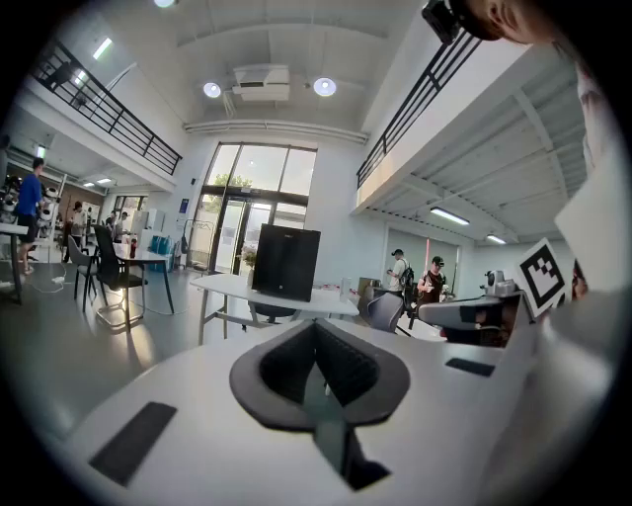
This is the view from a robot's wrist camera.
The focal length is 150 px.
<question>What's the distance from my viewpoint to the surface at <423, 186>?</question>
<answer>6.9 feet, roughly.</answer>
<question>Estimate the camera's range to the surface at <373, 129>.</question>
<answer>I'd say 11.4 feet.</answer>
<question>distance from the surface at <343, 188> to the surface at <382, 162>?</question>
<answer>Roughly 6.3 feet.</answer>
<question>I want the one farther from the camera, the surface at <382, 162> or the surface at <343, 188>.</question>
<answer>The farther one is the surface at <343, 188>.</answer>
<question>What's the range from the camera to the surface at <268, 263>?</question>
<answer>Maybe 3.2 feet.</answer>
<question>I'm wondering how far the surface at <351, 169> is from the surface at <373, 129>.</question>
<answer>Somewhere around 4.5 feet.</answer>
<question>Check whether the distance from the camera to the surface at <351, 169> is below 20 feet. (yes/no)</question>
<answer>yes</answer>
